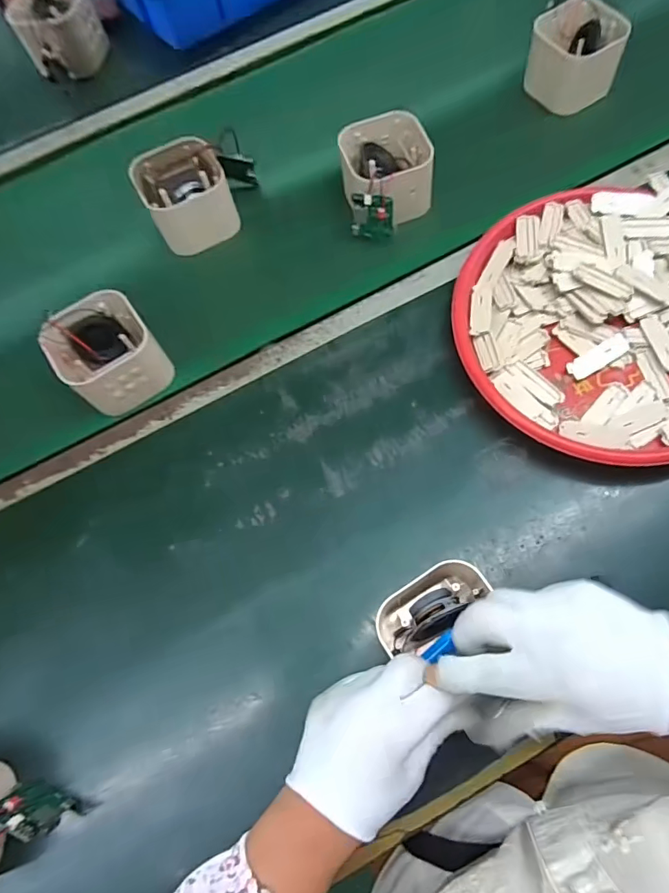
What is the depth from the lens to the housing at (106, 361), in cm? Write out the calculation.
Edges: (70, 305), (140, 407)
True span across the line of sight ≈ 11.9 cm
Span in the image = √((140 − 70)² + (407 − 305)²) = 124 px
Focal length ≈ 480 px
Depth = focal length × true span / span in the image = 480 × 11.9 / 124 = 46.1 cm
